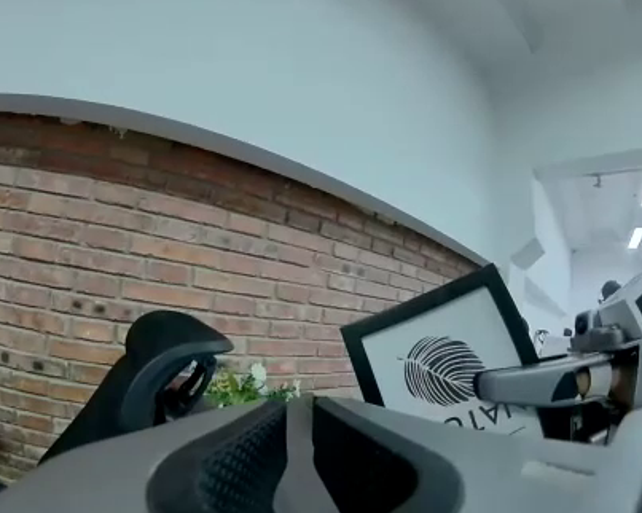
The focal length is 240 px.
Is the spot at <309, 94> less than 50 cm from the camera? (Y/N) N
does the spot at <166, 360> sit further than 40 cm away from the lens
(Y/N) N
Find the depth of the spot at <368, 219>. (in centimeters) Maybe 92.1 cm.
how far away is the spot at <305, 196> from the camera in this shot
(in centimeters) It's roughly 77.6 cm from the lens.
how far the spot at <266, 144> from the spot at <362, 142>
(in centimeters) Best guess: 32.2 cm.
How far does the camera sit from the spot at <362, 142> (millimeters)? The camera is 737 mm from the spot at <362, 142>.
